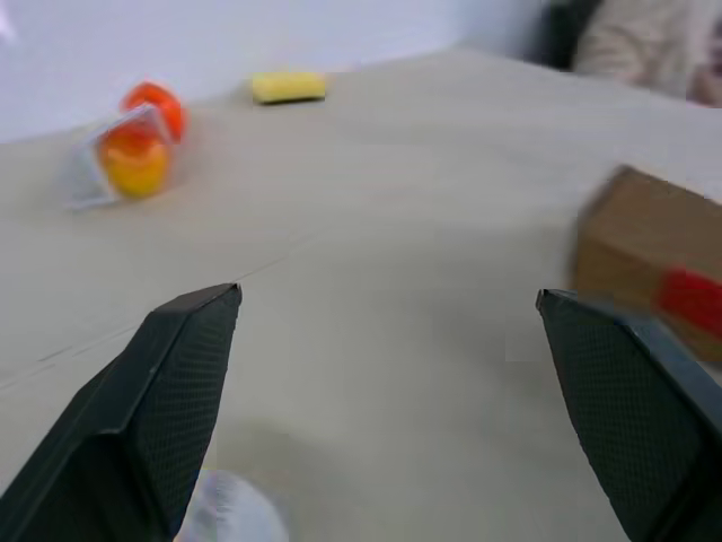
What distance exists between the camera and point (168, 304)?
0.274ft

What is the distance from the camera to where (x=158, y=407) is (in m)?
0.063

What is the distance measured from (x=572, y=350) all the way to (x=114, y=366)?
0.081 m

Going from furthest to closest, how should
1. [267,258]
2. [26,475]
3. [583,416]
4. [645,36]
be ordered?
[645,36] → [267,258] → [583,416] → [26,475]

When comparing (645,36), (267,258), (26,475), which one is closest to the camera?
(26,475)

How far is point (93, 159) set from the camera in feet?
1.367

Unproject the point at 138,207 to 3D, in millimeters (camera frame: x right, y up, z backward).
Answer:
(-199, 59, -397)

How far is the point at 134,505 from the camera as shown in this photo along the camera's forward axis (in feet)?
0.205

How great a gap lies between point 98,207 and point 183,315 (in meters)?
0.386

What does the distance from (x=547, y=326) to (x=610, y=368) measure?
1.02 inches

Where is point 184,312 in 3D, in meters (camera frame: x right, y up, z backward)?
(-0.030, -0.007, -0.075)

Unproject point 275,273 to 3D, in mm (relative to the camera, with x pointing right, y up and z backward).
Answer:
(-63, -1, -333)

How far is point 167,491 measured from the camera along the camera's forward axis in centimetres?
6.6

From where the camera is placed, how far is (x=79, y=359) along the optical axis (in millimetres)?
263

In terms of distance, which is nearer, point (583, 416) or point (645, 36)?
point (583, 416)

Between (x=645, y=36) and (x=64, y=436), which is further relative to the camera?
(x=645, y=36)

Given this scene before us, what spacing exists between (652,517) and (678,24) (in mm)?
1215

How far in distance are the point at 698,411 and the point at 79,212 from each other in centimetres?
44.5

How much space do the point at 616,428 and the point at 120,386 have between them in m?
0.077

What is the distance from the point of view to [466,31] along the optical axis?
0.871 m

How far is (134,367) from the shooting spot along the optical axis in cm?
6.3

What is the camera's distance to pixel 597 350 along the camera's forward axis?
0.259 ft

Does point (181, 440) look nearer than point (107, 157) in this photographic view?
Yes
